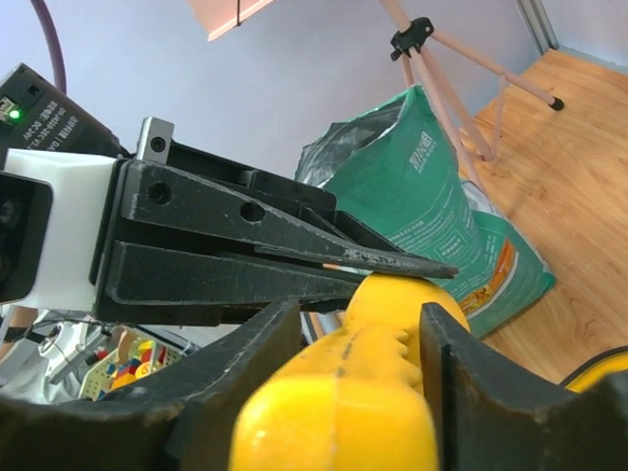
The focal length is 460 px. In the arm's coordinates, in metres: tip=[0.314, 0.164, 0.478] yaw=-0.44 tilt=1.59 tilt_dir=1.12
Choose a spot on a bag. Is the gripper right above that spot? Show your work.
Bag: at (382, 160)
Going straight down, the gripper lands: below the picture
Gap right in the picture ~ -0.058 m
Gap up in the picture ~ 0.234 m
Picture right, in the arm's axes = (cos(yaw), sin(yaw)) = (cos(-0.44), sin(-0.44)) = (0.905, -0.426)
Picture up, in the arm's axes = (-sin(yaw), cos(yaw)) = (0.426, 0.905)
Move = gap right * picture right + gap up * picture up = -0.058 * (0.905, -0.426) + 0.234 * (0.426, 0.905) = (0.047, 0.236) m
Target = tip + move = (0.314, 0.164) + (0.047, 0.236) = (0.361, 0.400) m
Distance to move = sqrt(0.047**2 + 0.236**2) = 0.241 m
Lined up (within 0.02 m)? 0.241 >= 0.02, so no
